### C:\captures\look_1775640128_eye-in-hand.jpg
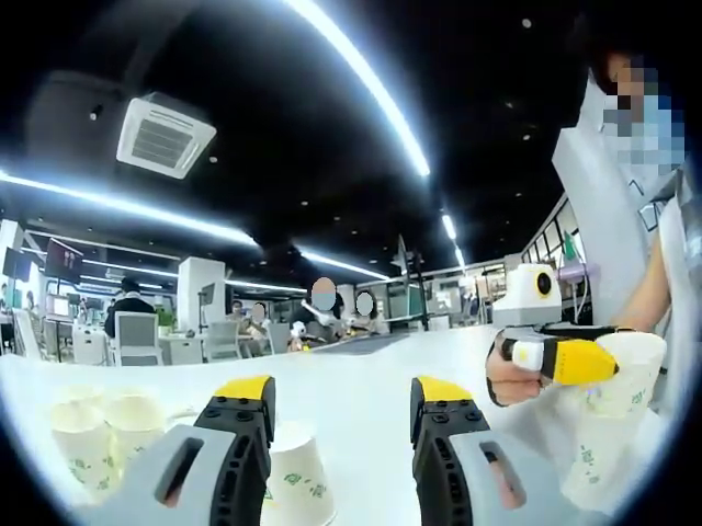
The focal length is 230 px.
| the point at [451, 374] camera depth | 0.51 m |
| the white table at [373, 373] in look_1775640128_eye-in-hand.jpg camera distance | 0.65 m |
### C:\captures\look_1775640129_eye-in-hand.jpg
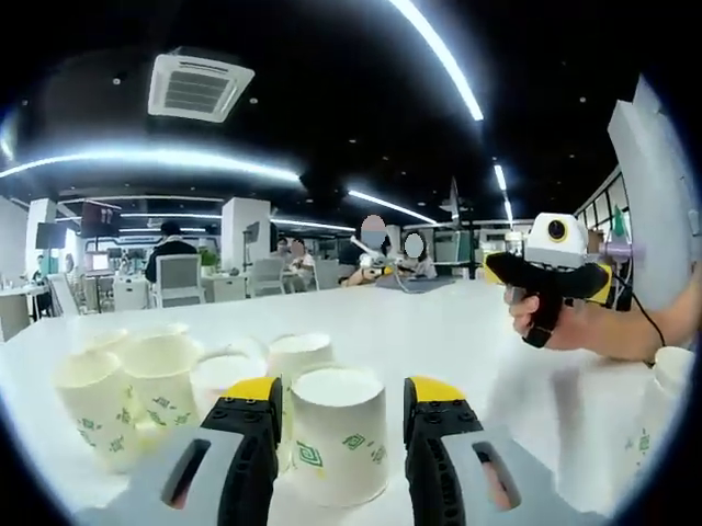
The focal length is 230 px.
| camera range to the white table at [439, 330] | 0.48 m |
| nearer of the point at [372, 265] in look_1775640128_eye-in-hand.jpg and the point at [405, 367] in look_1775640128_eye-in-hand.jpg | the point at [405, 367] in look_1775640128_eye-in-hand.jpg |
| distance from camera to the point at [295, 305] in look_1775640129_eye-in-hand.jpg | 0.80 m |
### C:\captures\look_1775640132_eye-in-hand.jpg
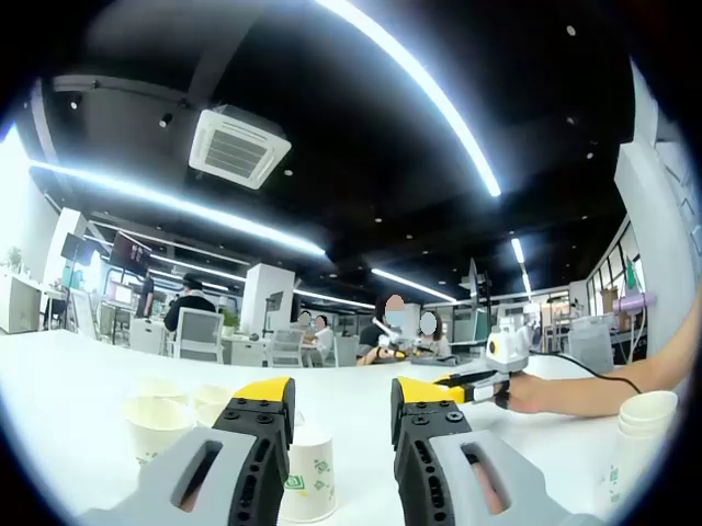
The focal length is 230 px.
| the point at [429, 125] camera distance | 1.76 m |
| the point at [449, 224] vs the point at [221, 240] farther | the point at [221, 240] |
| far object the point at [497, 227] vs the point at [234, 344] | the point at [497, 227] |
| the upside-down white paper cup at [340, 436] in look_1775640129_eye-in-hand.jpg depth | 0.09 m |
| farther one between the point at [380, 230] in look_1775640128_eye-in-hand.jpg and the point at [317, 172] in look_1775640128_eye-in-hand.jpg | the point at [380, 230] in look_1775640128_eye-in-hand.jpg |
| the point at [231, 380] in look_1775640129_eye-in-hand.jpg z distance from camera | 0.11 m |
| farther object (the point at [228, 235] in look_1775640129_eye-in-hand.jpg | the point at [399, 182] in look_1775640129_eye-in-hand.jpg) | the point at [228, 235] in look_1775640129_eye-in-hand.jpg |
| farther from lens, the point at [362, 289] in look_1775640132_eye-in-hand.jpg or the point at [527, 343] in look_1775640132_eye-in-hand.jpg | the point at [362, 289] in look_1775640132_eye-in-hand.jpg |
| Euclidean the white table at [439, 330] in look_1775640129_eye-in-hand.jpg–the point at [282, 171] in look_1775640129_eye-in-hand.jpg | 4.29 m |
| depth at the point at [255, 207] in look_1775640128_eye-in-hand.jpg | 3.36 m |
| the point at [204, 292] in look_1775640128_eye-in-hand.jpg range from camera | 3.85 m |
